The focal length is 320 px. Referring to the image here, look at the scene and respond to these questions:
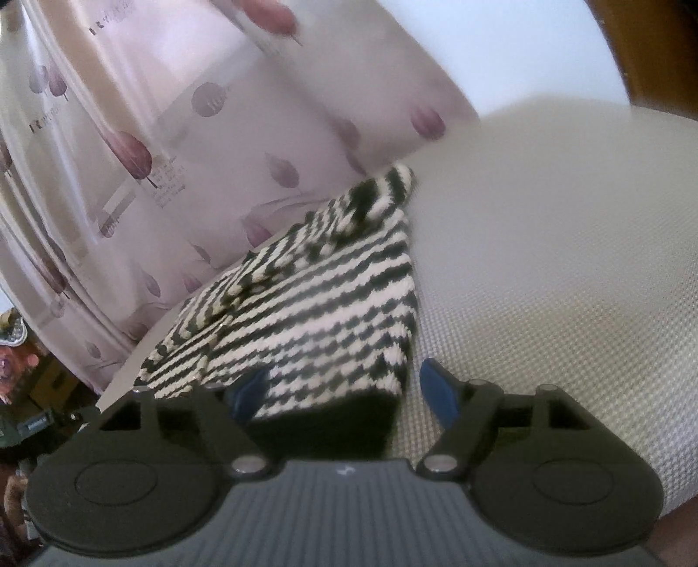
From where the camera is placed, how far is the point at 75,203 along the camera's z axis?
2.205ft

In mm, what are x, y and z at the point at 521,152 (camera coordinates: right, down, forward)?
(187, -144, 284)

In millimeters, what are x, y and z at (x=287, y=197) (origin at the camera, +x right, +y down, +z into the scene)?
(-122, -197, 672)

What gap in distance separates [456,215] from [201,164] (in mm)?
595

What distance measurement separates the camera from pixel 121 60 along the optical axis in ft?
1.560

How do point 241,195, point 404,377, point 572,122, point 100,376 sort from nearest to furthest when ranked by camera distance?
point 404,377
point 572,122
point 241,195
point 100,376

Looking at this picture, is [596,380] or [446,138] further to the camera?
[446,138]

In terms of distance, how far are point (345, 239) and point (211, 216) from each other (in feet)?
1.510

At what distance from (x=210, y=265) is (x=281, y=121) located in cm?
39.7

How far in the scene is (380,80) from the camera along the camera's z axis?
0.511 m

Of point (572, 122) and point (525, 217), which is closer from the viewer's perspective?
point (525, 217)

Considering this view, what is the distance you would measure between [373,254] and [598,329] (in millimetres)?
208

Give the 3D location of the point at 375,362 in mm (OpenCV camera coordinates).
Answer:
(18, 42, 184)

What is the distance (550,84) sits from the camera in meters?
0.463

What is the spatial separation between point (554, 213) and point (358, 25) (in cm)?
52.6

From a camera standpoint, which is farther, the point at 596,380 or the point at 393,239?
the point at 393,239

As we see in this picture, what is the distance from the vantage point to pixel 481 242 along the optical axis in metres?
0.219

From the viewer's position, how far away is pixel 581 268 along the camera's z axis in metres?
0.142

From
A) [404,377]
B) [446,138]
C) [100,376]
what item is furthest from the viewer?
[100,376]

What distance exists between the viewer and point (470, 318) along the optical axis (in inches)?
6.78

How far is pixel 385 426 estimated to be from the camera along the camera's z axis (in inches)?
5.51

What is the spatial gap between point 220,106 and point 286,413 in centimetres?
64.2

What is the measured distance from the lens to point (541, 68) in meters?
0.452
